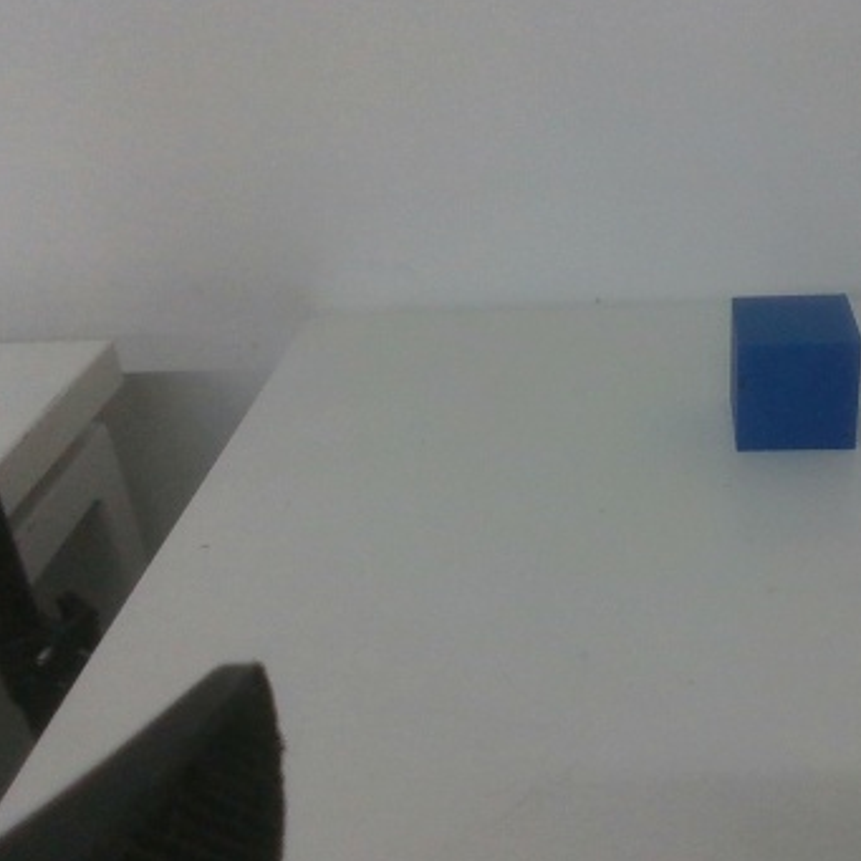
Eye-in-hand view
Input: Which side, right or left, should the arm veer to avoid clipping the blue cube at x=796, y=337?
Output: left
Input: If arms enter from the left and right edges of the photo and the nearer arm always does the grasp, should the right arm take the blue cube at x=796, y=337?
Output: yes
